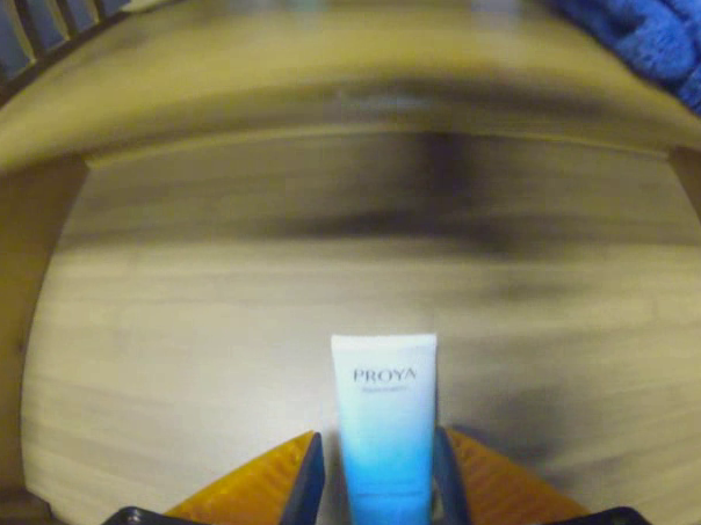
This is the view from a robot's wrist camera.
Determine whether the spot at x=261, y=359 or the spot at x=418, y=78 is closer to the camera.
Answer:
spot at x=418, y=78
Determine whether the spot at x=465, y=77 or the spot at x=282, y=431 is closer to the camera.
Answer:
spot at x=465, y=77
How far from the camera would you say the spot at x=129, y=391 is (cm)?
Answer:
17.1
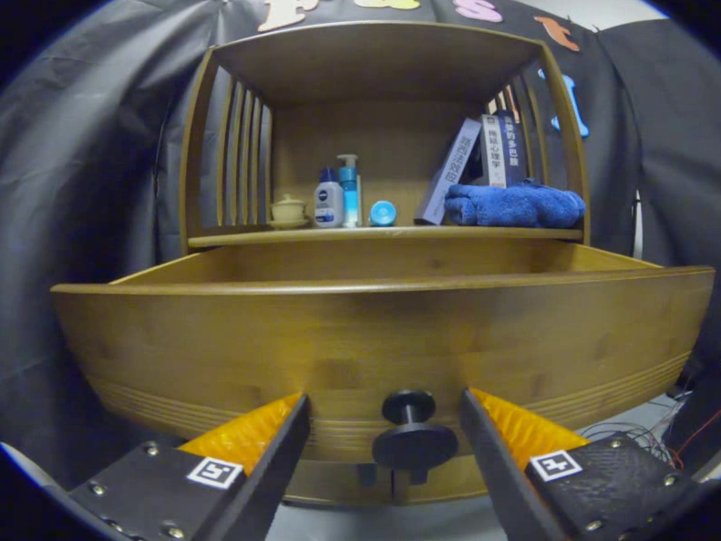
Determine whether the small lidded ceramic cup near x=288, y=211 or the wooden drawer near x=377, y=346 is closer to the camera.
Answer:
wooden drawer
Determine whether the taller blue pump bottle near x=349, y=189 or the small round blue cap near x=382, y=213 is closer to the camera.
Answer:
small round blue cap
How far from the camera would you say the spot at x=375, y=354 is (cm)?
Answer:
12.8
